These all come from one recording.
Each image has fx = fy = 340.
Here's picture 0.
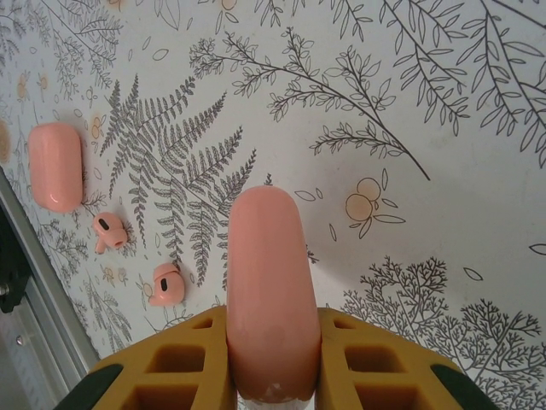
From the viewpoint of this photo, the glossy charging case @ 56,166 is 21.4 cm away.
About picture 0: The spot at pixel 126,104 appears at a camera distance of 19.3 cm.
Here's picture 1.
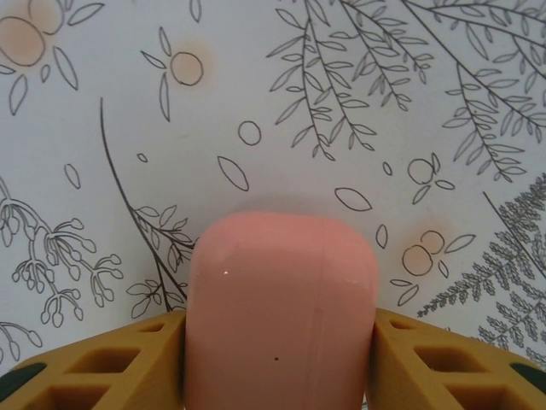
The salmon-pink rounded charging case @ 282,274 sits 7.3 cm from the camera.
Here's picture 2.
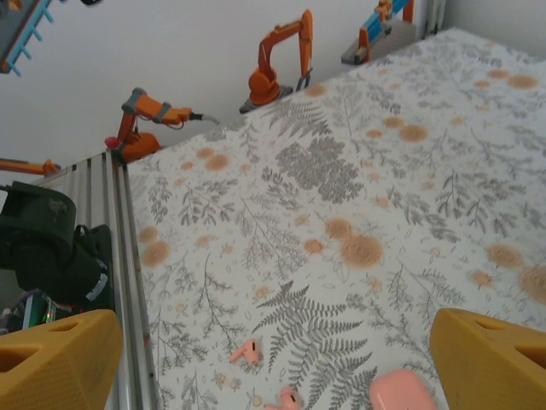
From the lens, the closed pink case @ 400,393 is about 26.6 cm away.
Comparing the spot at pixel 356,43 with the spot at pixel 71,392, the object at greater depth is the spot at pixel 356,43.
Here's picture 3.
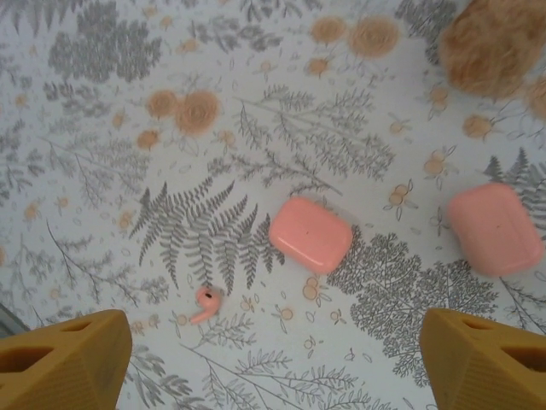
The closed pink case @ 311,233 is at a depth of 24.6 cm.
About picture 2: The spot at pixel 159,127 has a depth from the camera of 66.8 cm.
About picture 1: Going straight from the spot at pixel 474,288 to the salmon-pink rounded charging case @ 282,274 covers 5.8 cm.
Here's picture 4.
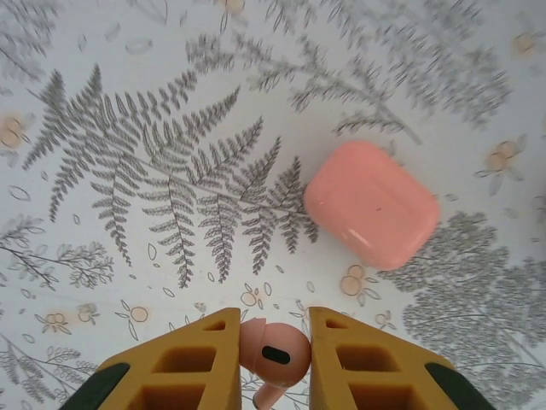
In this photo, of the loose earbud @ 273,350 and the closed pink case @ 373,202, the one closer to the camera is the loose earbud.
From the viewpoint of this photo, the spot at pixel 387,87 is 16.4 cm away.
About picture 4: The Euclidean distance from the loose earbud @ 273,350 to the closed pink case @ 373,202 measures 8.8 cm.
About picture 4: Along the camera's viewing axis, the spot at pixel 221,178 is 16.6 cm out.
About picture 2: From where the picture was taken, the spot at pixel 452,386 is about 8.5 cm away.
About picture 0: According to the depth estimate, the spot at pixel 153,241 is 19.2 cm from the camera.
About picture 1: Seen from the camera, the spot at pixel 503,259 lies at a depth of 9.1 cm.
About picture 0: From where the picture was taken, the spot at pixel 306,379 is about 7.0 cm away.
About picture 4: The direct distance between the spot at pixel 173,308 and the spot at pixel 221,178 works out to 7.1 cm.
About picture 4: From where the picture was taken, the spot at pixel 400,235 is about 15.1 cm away.
